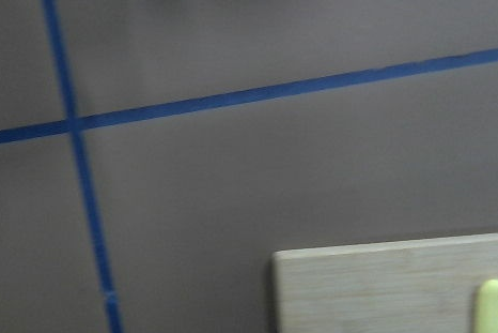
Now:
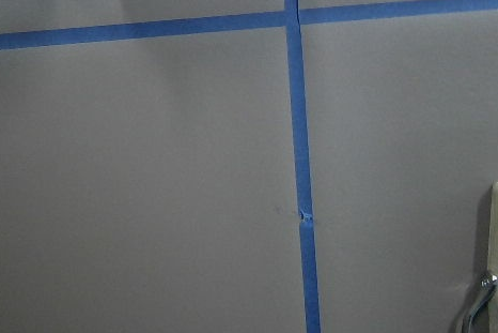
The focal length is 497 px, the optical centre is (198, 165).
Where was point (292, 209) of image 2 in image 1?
[95, 289]
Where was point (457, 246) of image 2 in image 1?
[249, 310]
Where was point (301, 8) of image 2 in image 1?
[81, 116]
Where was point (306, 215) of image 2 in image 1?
[108, 293]
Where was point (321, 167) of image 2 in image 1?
[116, 251]
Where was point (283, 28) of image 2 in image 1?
[68, 134]
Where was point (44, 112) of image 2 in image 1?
out of view
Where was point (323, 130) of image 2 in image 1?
[114, 218]
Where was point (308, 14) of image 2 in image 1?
[87, 121]
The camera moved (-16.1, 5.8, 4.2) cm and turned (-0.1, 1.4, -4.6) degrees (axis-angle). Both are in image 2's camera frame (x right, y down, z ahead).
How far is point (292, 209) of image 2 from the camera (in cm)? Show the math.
In image 1: (95, 289)
Lens distortion: small
Corrected for the turn = (95, 289) rotated by (0.1, -1.4, 4.6) degrees = (73, 280)
Parallax in x = 73 - 292 = -219 px
Pixels from centre = 73 - 198 = -125 px
Depth = (focal length * move right - pixels from centre * move ahead) / parallax = (497 * (-16.1) - (-125) * 4.2) / (-219) = (-8001.7 - (-525)) / (-219) = -7476.7 / (-219) = 34.1 cm
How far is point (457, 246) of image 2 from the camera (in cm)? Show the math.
In image 1: (249, 310)
Lens distortion: small
Corrected for the turn = (249, 310) rotated by (0.1, -1.4, 4.6) degrees = (225, 312)
Parallax in x = 225 - 457 = -232 px
Pixels from centre = 225 - 198 = 27 px
Depth = (focal length * move right - pixels from centre * move ahead) / parallax = (497 * (-16.1) - 27 * 4.2) / (-232) = (-8001.7 - 113.4) / (-232) = -8115.1 / (-232) = 35.0 cm
